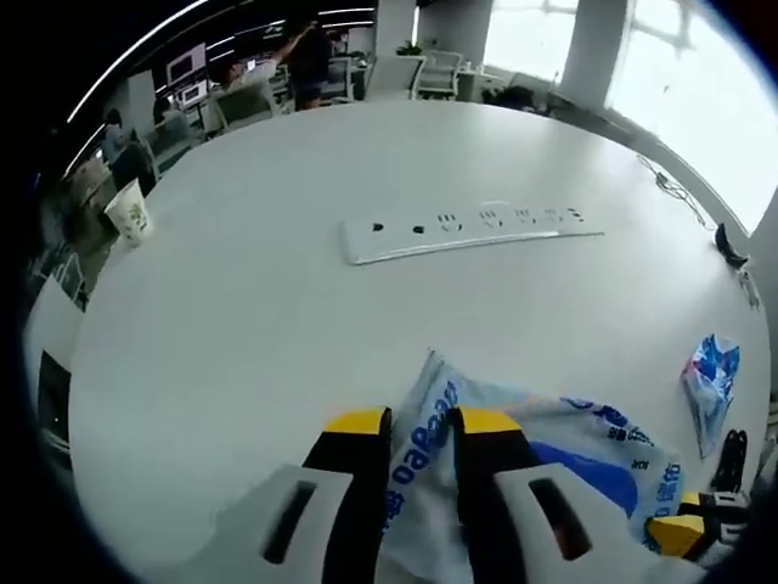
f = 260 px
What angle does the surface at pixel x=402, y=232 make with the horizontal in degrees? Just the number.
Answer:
0
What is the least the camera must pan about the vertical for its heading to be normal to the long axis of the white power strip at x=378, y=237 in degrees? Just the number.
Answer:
12
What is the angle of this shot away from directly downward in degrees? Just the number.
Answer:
36
